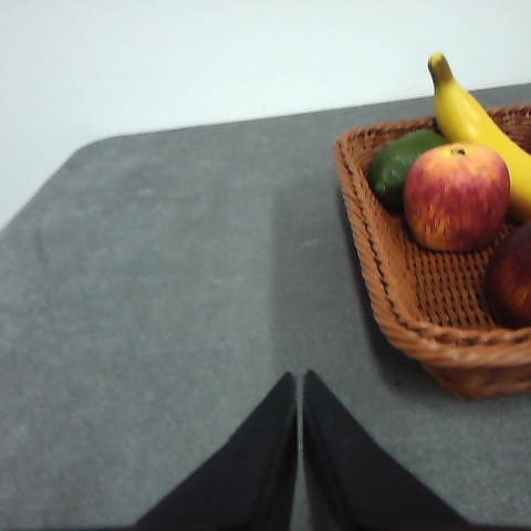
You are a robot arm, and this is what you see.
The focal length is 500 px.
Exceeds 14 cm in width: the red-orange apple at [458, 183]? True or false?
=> False
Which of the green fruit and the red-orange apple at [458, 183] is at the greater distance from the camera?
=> The green fruit
